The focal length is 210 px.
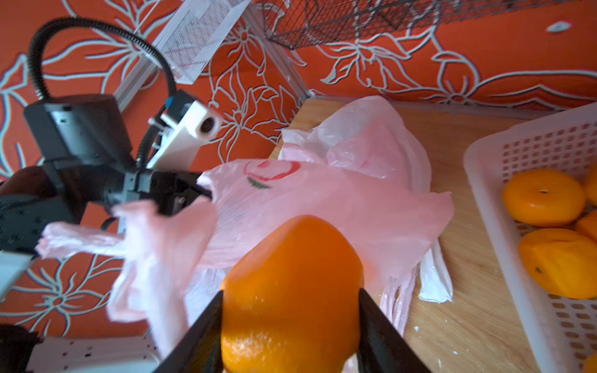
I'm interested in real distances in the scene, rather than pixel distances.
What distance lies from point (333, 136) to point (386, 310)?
379 millimetres

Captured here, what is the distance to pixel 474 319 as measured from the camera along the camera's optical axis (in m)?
0.30

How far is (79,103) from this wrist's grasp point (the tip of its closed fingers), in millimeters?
274

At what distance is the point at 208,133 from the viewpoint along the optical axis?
0.23m

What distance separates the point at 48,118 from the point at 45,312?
65.6 cm

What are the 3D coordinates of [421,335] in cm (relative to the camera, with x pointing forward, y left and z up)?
(32.7, -20.3, -22.5)

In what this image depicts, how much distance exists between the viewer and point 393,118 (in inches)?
18.73

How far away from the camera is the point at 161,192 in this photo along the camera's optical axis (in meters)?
0.21

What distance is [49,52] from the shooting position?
1.398 feet

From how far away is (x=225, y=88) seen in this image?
0.66 metres

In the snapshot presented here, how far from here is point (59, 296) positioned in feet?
1.83

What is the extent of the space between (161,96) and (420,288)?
0.72m

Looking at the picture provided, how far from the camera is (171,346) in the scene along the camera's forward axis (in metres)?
0.10

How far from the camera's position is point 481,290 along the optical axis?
312 mm

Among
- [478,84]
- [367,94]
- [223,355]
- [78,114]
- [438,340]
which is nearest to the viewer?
[223,355]

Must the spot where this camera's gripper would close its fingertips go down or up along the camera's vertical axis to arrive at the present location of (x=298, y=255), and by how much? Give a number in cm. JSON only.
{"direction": "up", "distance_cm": 2.3}

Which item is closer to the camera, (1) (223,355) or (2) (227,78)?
(1) (223,355)

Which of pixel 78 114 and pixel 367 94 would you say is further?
pixel 367 94

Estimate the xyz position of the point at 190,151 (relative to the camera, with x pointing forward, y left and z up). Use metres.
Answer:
(0.244, 0.119, 0.033)

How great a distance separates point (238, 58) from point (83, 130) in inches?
21.48

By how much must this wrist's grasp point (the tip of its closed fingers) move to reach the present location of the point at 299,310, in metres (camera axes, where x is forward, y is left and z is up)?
(-0.021, -0.002, 0.008)

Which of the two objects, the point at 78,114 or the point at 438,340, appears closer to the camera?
the point at 78,114

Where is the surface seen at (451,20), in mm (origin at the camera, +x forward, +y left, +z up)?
(359, -275, 259)

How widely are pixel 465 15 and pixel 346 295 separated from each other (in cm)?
47.4

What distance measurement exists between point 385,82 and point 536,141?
0.35 meters

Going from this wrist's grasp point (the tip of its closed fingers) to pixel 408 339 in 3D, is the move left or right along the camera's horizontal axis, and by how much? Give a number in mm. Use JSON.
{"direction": "right", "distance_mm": 186}

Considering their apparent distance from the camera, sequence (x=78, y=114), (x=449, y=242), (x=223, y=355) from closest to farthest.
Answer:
(x=223, y=355) < (x=78, y=114) < (x=449, y=242)
